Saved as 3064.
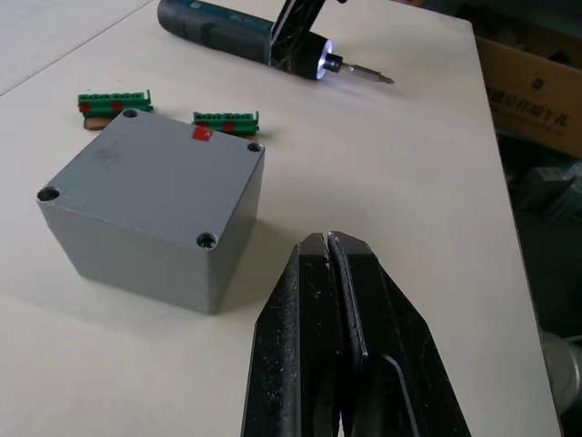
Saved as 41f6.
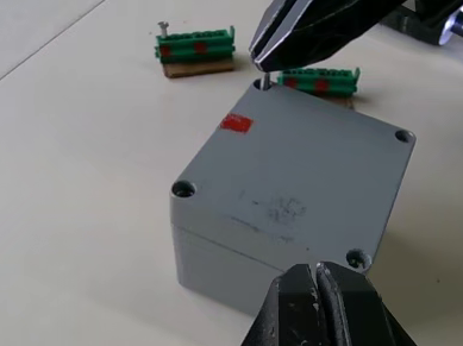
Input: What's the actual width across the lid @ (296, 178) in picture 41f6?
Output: Around 7.1 centimeters
